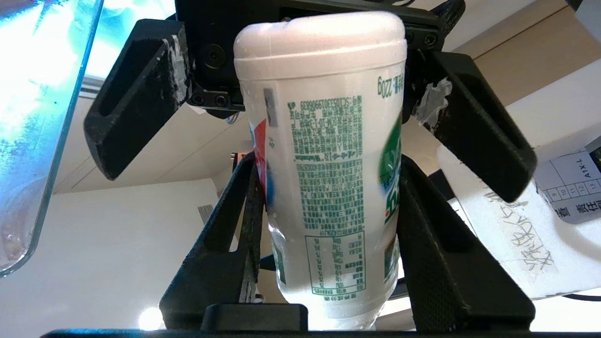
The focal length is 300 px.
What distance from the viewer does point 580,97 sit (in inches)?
8.68

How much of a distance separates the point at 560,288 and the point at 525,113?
128mm

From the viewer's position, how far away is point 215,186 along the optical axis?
2.14 metres

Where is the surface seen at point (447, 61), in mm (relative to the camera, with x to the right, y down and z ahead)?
(54, -40, 112)

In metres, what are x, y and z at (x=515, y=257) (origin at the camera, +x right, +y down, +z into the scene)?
(0.157, 0.065, 0.220)

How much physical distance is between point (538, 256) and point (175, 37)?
263 millimetres

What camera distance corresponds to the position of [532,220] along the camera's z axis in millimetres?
219

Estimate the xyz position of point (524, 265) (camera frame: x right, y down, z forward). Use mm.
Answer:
(161, 70, 217)

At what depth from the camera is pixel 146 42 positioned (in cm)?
10.6

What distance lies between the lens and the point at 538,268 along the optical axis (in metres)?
0.21

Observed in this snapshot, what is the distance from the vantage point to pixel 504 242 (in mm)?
225

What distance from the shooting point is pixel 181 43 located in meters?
0.12

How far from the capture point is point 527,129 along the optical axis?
0.755 ft

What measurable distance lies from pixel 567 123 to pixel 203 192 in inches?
80.57

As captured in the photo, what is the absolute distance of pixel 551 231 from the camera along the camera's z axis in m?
0.21

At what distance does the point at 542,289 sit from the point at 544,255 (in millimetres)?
24

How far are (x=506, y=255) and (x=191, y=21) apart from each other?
25.4cm
